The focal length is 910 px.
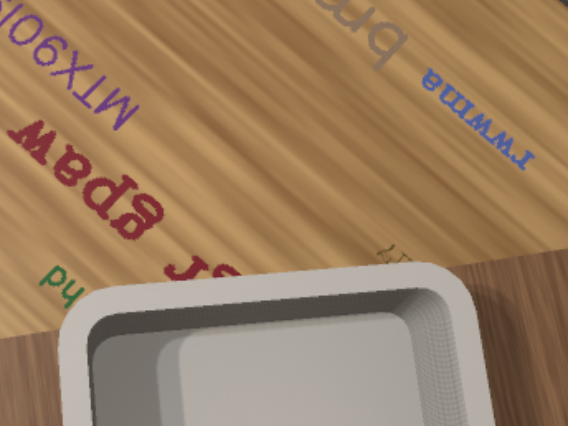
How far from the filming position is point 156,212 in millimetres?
268

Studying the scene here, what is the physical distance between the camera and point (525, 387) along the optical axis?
268mm

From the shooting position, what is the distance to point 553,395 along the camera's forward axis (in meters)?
0.269

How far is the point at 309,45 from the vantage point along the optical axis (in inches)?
11.49

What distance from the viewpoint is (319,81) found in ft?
0.947

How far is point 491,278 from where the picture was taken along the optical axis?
27.6 centimetres

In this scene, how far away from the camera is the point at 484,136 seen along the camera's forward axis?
29.3 cm

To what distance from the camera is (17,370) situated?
0.805 feet

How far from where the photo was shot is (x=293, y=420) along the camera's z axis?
25.1 centimetres
